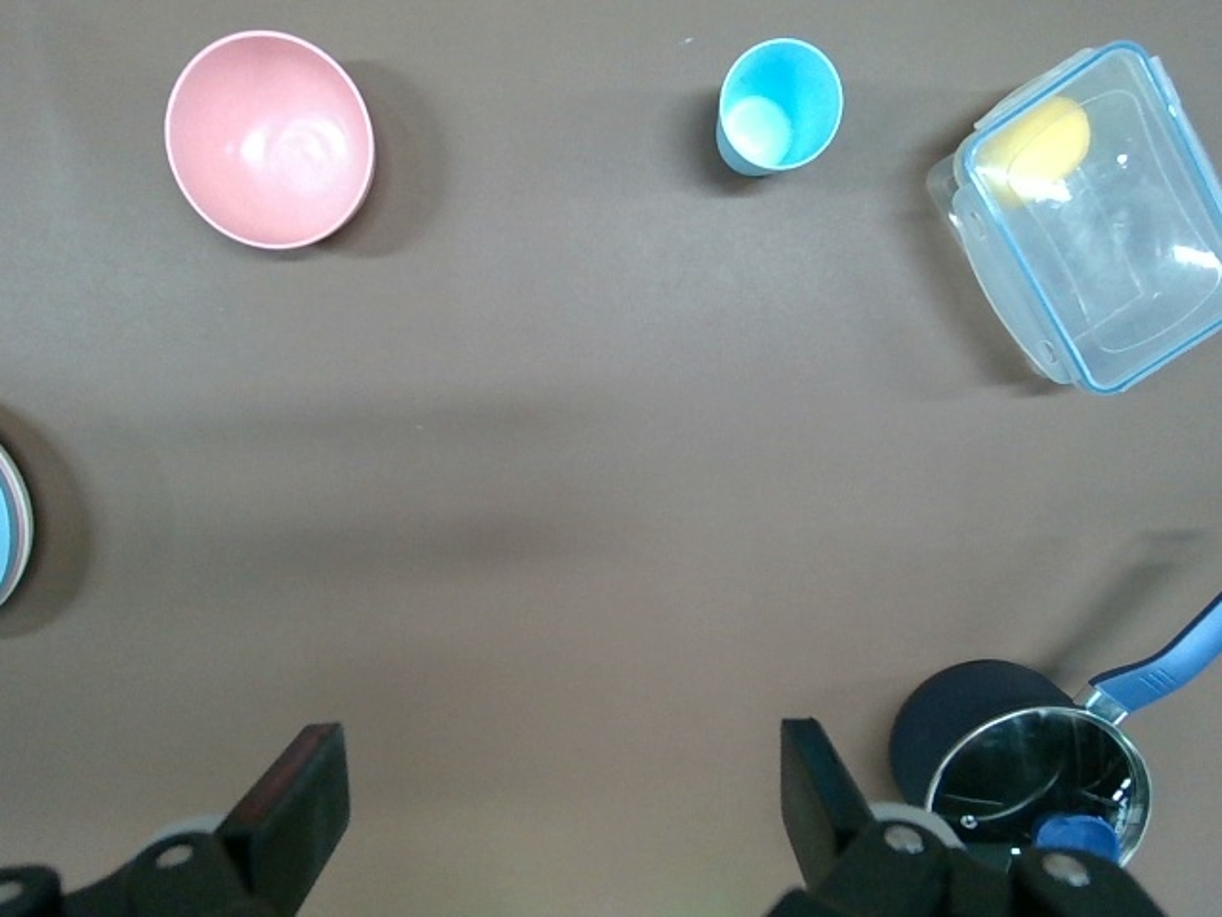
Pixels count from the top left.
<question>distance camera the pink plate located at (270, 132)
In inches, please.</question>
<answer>about 20 in</answer>
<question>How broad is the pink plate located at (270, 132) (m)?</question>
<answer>about 0.14 m</answer>
